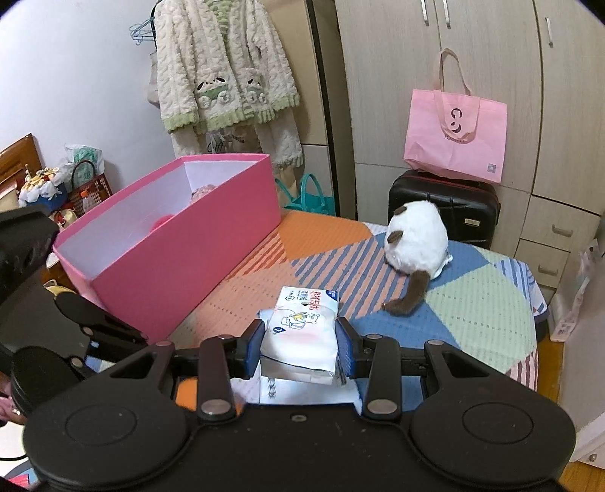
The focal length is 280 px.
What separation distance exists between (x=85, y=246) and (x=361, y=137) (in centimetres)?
94.4

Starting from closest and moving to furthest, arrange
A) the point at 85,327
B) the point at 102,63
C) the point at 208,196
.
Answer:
the point at 85,327 < the point at 208,196 < the point at 102,63

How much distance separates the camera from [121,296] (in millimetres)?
217

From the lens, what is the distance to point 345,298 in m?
0.288

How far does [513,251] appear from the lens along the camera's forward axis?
0.862 metres

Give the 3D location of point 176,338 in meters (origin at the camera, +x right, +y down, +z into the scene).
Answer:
(-0.129, 0.081, 0.272)

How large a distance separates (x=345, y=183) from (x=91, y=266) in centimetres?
110.5

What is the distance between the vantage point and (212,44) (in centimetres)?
73.1

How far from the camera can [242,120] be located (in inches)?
35.94

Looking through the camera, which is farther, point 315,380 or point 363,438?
point 315,380

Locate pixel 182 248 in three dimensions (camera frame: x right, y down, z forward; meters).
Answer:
(-0.118, -0.015, 0.272)

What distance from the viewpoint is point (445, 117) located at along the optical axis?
0.674 meters

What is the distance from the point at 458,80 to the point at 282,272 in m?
0.840

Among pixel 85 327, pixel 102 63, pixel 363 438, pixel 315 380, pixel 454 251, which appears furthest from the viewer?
pixel 102 63

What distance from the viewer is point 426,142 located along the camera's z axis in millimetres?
727

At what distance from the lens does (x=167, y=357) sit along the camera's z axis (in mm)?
80

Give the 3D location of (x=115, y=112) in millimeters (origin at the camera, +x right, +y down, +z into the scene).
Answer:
(-922, -757, 1054)

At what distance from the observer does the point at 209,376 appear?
2.85 inches

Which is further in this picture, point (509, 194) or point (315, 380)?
point (509, 194)

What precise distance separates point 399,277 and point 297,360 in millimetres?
210

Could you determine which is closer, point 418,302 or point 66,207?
point 418,302

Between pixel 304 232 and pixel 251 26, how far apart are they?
0.972m

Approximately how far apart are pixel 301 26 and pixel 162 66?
1.914ft
